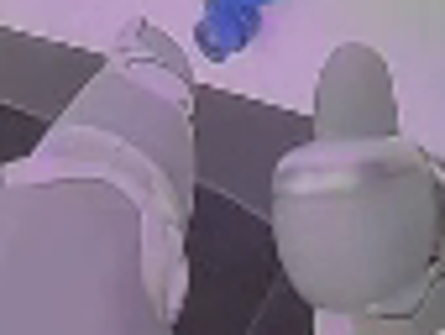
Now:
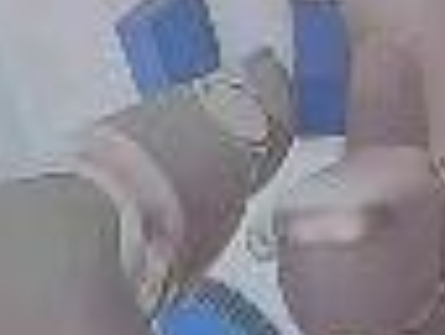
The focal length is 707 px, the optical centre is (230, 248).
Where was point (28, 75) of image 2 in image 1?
out of view
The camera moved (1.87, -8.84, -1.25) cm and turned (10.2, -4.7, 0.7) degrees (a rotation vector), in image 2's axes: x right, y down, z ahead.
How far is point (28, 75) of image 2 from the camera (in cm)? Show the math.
Match in image 1: out of view, so can't triangulate
Estimated depth ≈ 24.1 cm
